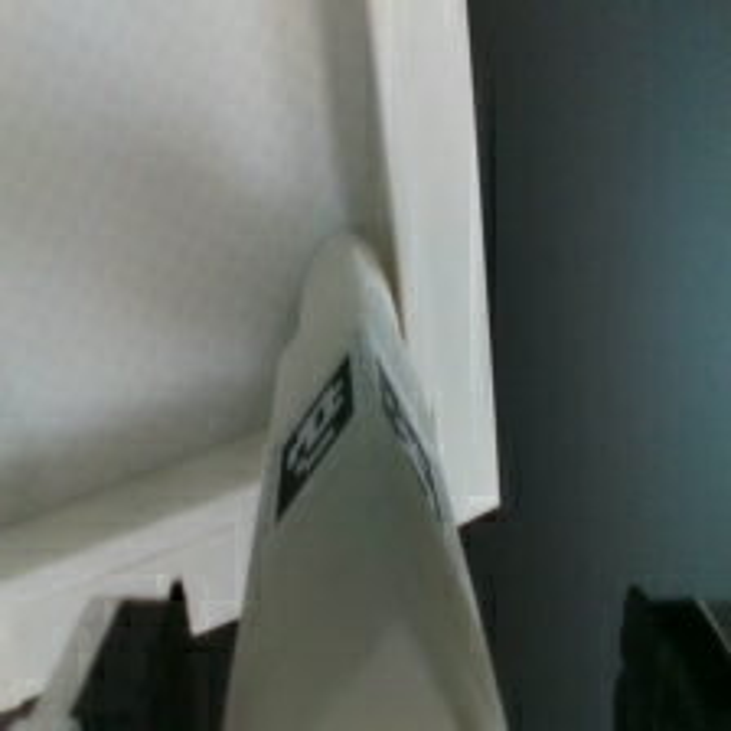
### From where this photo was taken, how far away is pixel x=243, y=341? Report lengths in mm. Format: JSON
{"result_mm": 188}

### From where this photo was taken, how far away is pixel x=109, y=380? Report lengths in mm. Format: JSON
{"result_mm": 186}

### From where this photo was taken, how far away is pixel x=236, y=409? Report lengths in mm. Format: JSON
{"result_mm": 193}

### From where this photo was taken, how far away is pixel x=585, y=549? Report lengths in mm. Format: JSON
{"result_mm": 223}

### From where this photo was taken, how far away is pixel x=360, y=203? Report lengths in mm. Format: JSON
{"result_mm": 182}

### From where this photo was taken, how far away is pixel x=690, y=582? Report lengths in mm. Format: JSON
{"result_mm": 233}

